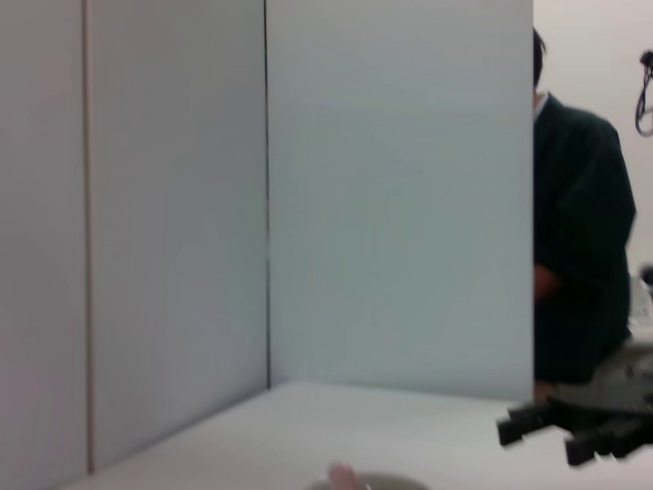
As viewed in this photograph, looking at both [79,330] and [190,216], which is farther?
[190,216]

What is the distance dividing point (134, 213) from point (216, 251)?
0.185 metres

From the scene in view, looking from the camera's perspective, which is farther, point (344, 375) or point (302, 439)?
point (344, 375)

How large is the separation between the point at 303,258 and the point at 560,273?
2.481 ft

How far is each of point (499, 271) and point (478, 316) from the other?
0.075 m

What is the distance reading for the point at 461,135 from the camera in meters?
0.913

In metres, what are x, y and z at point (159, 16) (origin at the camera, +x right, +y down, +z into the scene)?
(-0.189, -0.273, 0.741)

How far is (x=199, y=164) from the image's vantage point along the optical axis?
818mm

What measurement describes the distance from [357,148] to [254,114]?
16.8 centimetres

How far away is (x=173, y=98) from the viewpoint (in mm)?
766

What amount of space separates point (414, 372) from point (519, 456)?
1.001 feet

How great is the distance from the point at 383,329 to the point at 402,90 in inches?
14.42

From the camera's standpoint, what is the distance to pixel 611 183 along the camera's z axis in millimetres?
1435

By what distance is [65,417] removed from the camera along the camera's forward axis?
1.990ft

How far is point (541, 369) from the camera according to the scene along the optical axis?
1.565 metres

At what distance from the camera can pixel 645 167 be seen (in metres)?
2.066

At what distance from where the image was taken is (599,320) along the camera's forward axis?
5.030 feet

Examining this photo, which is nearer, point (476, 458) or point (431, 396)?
point (476, 458)

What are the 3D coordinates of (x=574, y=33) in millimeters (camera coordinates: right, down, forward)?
(920, -774, 2263)

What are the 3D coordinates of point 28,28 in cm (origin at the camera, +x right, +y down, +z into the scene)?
(-26.0, -19.6, 55.9)

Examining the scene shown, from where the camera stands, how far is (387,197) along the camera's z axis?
954 mm
